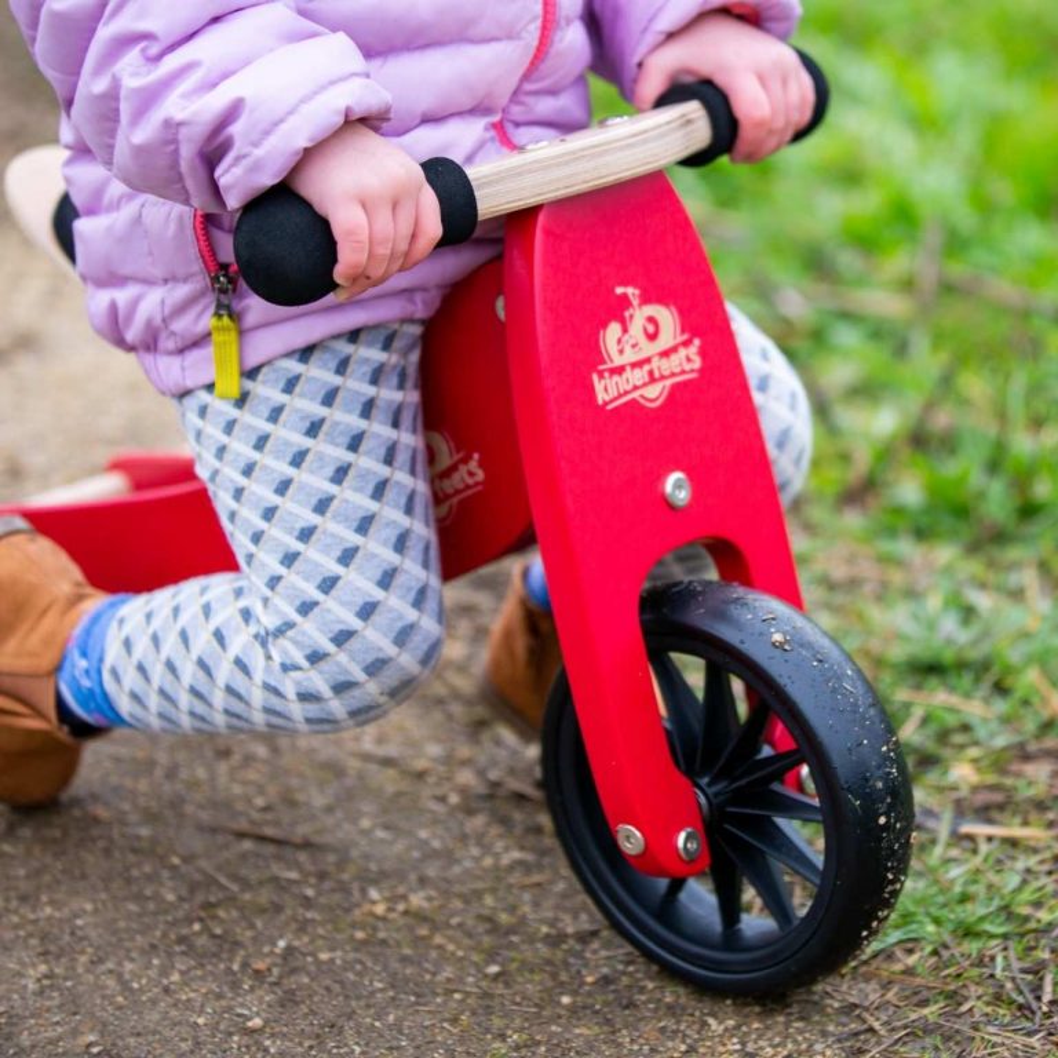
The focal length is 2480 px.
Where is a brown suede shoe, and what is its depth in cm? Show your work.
Pixel: (521, 657)
Endpoints: (521, 562), (522, 733)
Apparent size = sqrt((522 - 521)**2 + (733 - 562)**2) = 171 px
Physical size ~ 9.5 cm
Depth = focal length * physical size / apparent size = 2480 * 9.5 / 171 = 137.8 cm
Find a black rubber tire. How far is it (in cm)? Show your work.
Pixel: (750, 796)
Endpoints: (721, 582), (774, 991)
Apparent size = sqrt((774 - 721)**2 + (991 - 582)**2) = 412 px
Physical size ~ 18.6 cm
Depth = focal length * physical size / apparent size = 2480 * 18.6 / 412 = 112.0 cm
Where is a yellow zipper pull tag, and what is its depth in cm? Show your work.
Pixel: (225, 338)
Endpoints: (222, 265), (229, 400)
Apparent size = sqrt((229 - 222)**2 + (400 - 265)**2) = 135 px
Physical size ~ 6.1 cm
Depth = focal length * physical size / apparent size = 2480 * 6.1 / 135 = 112.1 cm
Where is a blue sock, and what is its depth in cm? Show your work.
Pixel: (88, 672)
Endpoints: (80, 734), (101, 602)
Apparent size = sqrt((101 - 80)**2 + (734 - 602)**2) = 134 px
Physical size ~ 6.6 cm
Depth = focal length * physical size / apparent size = 2480 * 6.6 / 134 = 122.1 cm
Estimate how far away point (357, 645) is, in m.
1.146
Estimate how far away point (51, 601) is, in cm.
125.1
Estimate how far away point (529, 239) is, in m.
1.106
